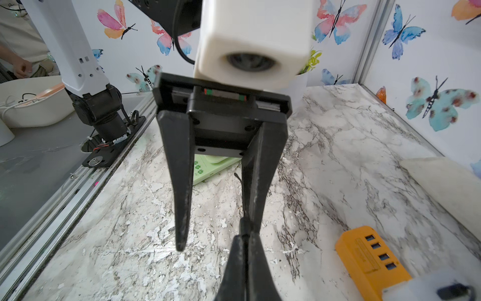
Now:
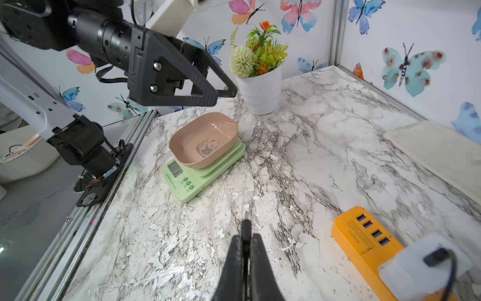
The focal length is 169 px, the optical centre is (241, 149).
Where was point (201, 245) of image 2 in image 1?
[202, 230]
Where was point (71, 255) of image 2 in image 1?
[70, 211]
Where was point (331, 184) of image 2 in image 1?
[341, 199]
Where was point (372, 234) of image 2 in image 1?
[379, 256]
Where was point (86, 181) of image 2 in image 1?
[94, 143]
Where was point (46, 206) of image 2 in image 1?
[52, 158]
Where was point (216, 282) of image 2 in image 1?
[213, 271]
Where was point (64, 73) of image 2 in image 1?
[91, 33]
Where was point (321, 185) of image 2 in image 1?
[331, 198]
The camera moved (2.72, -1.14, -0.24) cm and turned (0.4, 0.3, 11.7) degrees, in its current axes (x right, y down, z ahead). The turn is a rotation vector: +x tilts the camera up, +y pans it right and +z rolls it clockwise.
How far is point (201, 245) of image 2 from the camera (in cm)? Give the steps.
Match in image 1: (202, 230)
Lens distortion: small, but non-square pixels can throw off triangulation
Depth ≈ 27.9 cm
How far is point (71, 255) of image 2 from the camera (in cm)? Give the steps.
Match in image 1: (70, 211)
Lens distortion: small, but non-square pixels can throw off triangulation
Depth ≈ 32.3 cm
